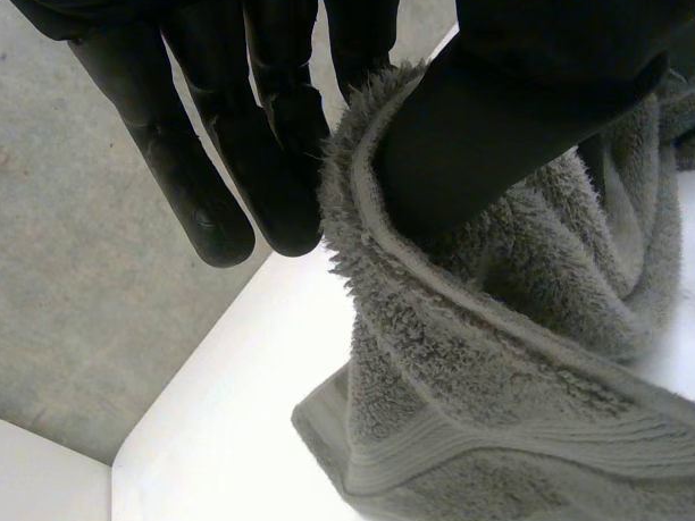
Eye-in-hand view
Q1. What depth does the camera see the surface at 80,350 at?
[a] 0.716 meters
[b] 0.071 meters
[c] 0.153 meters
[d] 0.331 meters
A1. [a]

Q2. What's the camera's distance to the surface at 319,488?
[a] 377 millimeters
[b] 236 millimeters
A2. [a]

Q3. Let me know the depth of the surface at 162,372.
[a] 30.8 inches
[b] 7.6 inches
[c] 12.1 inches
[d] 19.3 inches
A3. [a]

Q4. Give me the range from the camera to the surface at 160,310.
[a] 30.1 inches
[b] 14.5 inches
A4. [a]

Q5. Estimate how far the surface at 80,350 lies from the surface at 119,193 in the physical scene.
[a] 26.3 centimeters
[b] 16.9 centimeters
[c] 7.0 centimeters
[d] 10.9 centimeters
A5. [a]

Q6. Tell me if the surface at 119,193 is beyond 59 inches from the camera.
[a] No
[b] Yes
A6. [a]

